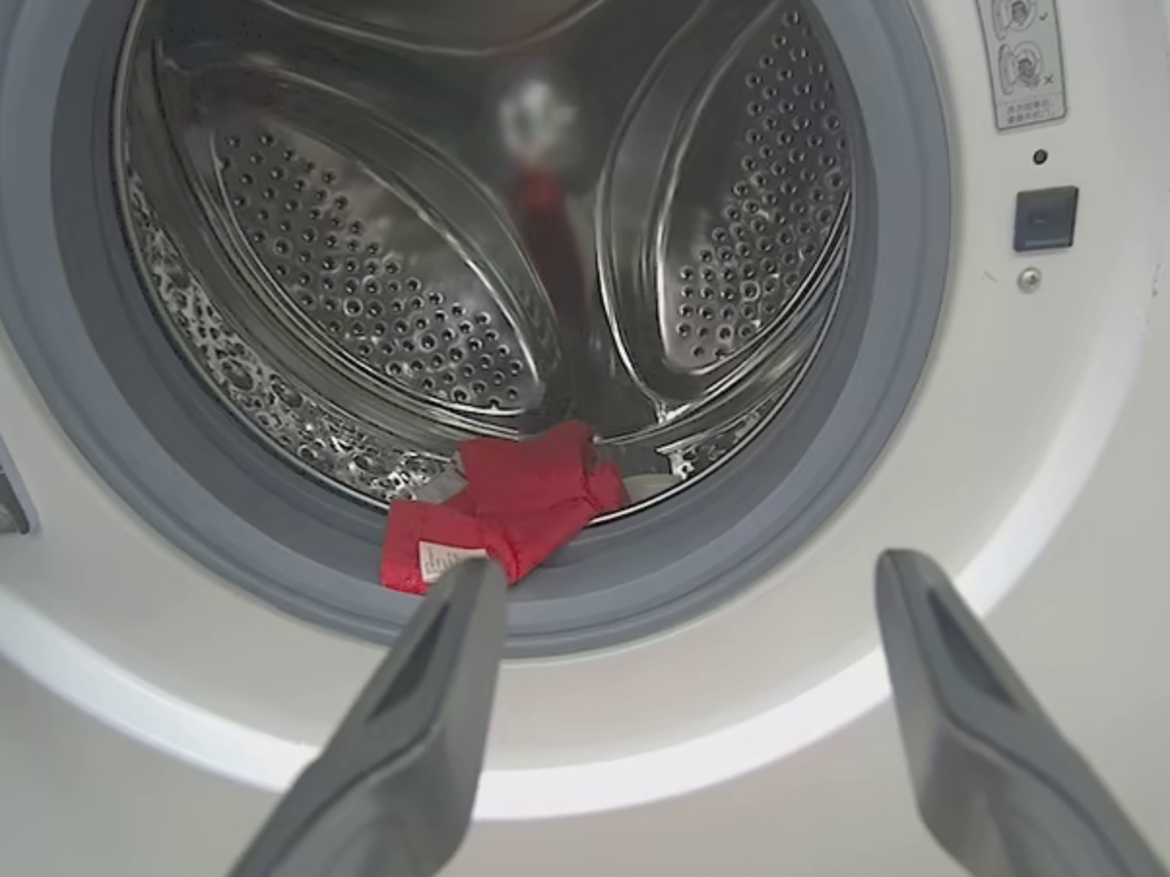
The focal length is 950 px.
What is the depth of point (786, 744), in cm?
41.6
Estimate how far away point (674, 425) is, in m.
0.379
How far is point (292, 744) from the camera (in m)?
0.396
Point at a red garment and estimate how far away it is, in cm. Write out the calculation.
Location: (540, 484)
Edge pixels: (389, 587), (593, 438)
Size in the image = √((593 − 389)² + (587 − 438)²) = 253 px
True size ≈ 10.0 cm
Distance from the camera = focal length × true size ÷ size in the image = 950 × 10.0 ÷ 253 = 37.5 cm
